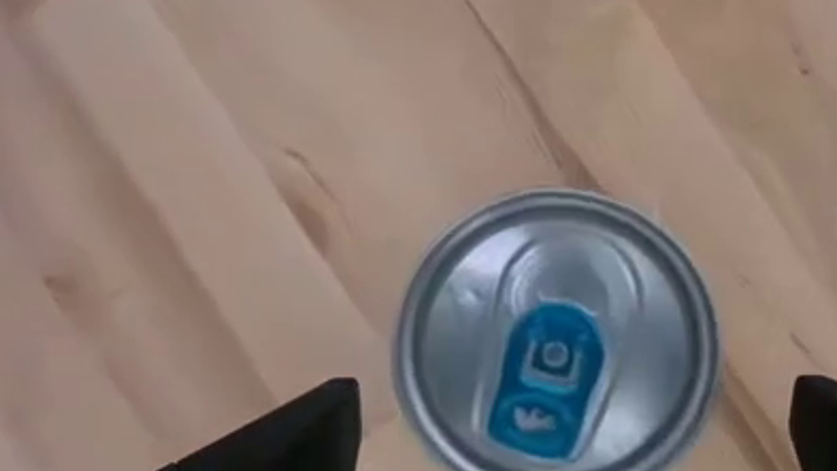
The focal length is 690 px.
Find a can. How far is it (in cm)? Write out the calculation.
Location: (554, 365)
Edge pixels: (395, 348), (718, 348)
Size in the image = 718 − 395 = 323 px
Real size ≈ 11.5 cm
Depth = focal length × real size / size in the image = 690 × 11.5 / 323 = 24.6 cm
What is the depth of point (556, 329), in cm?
24.4
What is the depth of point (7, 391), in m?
0.26
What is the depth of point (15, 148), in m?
0.25
